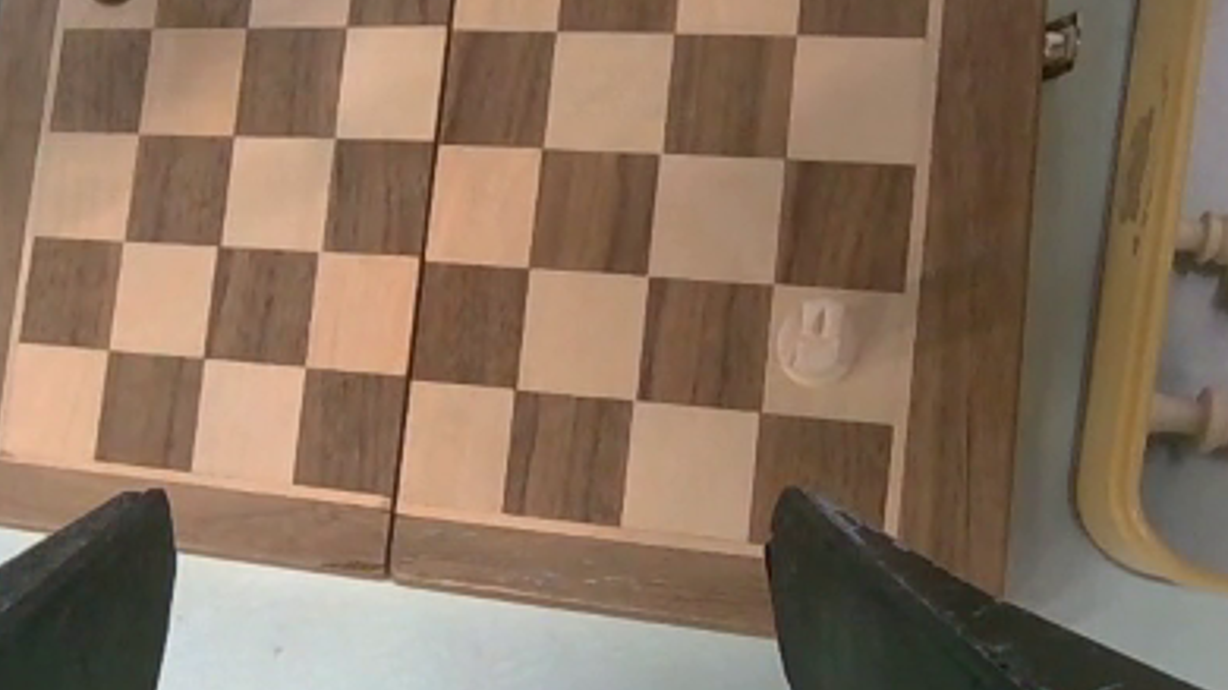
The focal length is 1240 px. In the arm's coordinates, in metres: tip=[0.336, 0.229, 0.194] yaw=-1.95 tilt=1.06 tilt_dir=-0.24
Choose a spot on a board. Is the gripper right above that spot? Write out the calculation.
Board: at (577, 26)
Spot straight below the gripper: (627, 544)
Gap right in the image ~ -0.008 m
Gap up in the image ~ 0.129 m
Image right, in the arm's axes = (cos(yaw), sin(yaw)) = (cos(-1.95), sin(-1.95)) = (-0.370, -0.929)
Image up, in the arm's axes = (-sin(yaw), cos(yaw)) = (0.929, -0.370)
Move = gap right * image right + gap up * image up = -0.008 * (-0.370, -0.929) + 0.129 * (0.929, -0.370) = (0.123, -0.040) m
Goal = tip + move = (0.336, 0.229) + (0.123, -0.040) = (0.459, 0.189) m
Distance to move = sqrt(0.123**2 + (-0.040)**2) = 0.129 m
Lined up (within 0.02 m)? 0.129 >= 0.02, so no
